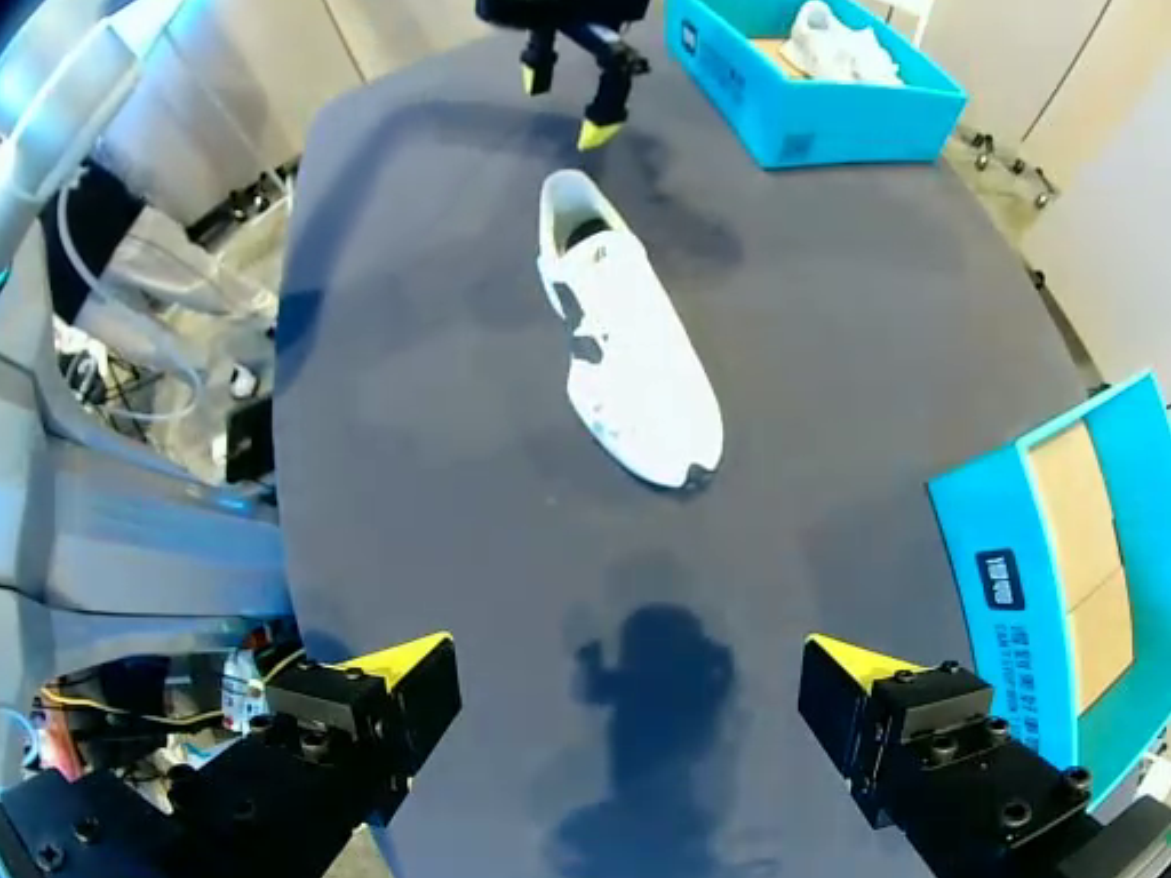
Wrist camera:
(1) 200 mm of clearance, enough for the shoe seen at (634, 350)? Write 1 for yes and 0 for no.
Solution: 1
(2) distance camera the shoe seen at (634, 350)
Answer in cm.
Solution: Roughly 35.7 cm.
